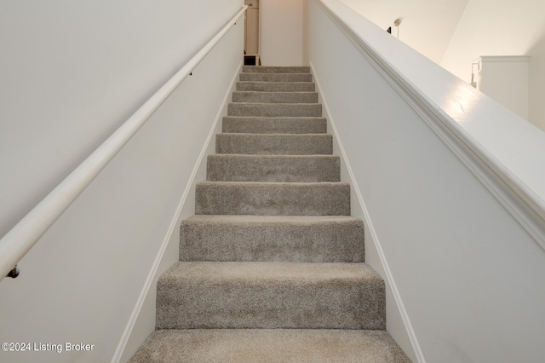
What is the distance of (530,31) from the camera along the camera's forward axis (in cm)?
329

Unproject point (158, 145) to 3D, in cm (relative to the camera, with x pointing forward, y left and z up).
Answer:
(125, 44, 14)

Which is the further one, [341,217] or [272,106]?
[272,106]

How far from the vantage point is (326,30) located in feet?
8.54

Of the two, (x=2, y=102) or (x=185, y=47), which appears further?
(x=185, y=47)

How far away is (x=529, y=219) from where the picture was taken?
53 centimetres

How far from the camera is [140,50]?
105 centimetres

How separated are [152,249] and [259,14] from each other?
496cm

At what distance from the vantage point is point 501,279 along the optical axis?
612 mm

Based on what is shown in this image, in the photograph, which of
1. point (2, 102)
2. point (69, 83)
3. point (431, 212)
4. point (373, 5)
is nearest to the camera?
point (2, 102)

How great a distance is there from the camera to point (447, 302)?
2.61ft

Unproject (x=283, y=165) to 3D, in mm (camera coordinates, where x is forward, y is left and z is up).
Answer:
(1958, -64, 95)

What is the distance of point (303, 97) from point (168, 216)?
194cm

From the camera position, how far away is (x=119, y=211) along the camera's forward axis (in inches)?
38.0

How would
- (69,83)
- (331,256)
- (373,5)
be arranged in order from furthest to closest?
(373,5) → (331,256) → (69,83)

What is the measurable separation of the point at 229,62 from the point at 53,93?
2.36m

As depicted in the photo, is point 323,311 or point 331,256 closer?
point 323,311

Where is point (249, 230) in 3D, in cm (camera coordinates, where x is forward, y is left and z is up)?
(144, 10, -22)

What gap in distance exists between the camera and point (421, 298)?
928 mm

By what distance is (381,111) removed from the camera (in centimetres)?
125

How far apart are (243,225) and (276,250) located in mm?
183

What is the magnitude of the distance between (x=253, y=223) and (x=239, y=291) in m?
0.34

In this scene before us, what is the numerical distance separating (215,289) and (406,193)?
74 centimetres
